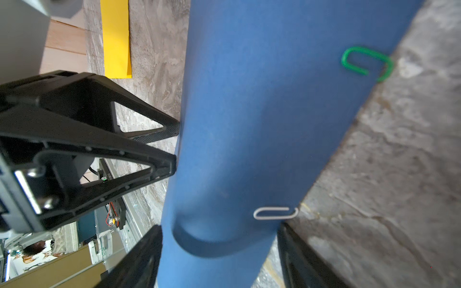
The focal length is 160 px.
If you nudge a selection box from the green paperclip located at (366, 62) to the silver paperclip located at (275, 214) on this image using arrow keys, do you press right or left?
left
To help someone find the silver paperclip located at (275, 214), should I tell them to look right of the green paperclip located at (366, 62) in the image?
no
